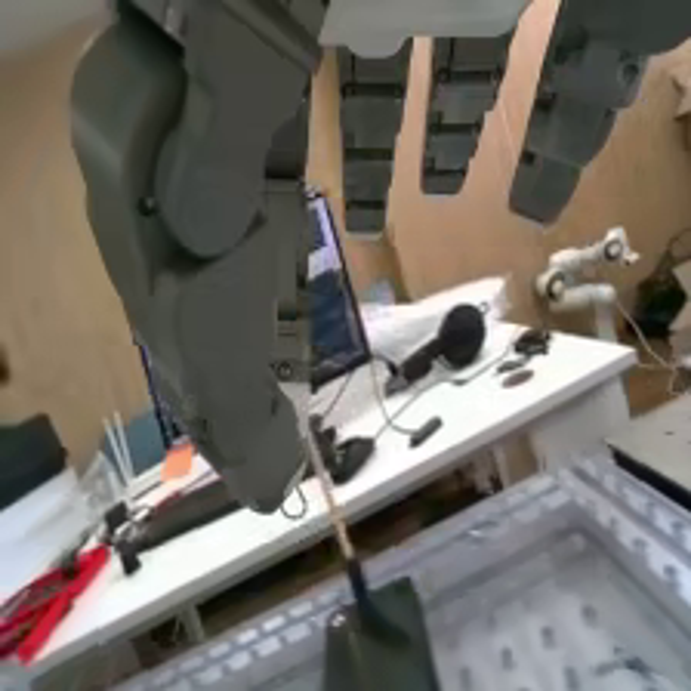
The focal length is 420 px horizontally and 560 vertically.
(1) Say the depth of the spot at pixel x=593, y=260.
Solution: 2.41 m
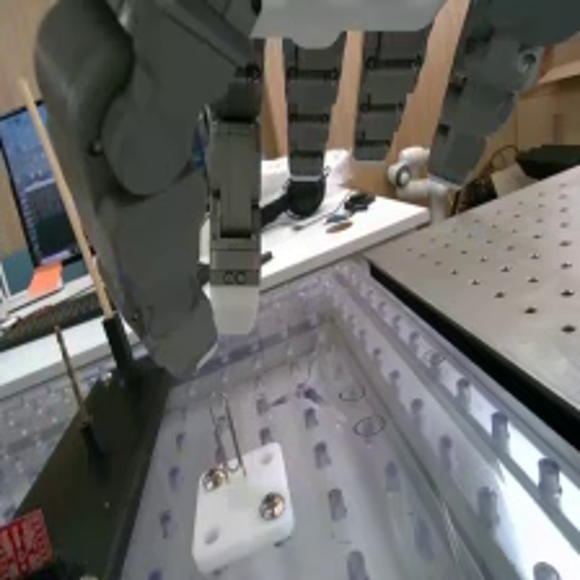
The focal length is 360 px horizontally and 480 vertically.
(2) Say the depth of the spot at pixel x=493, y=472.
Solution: 0.13 m
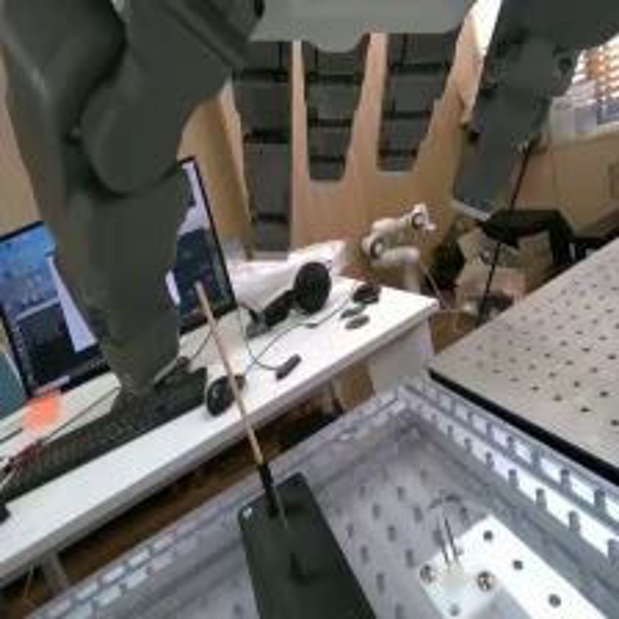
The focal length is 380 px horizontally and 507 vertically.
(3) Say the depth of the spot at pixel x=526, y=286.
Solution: 2.11 m
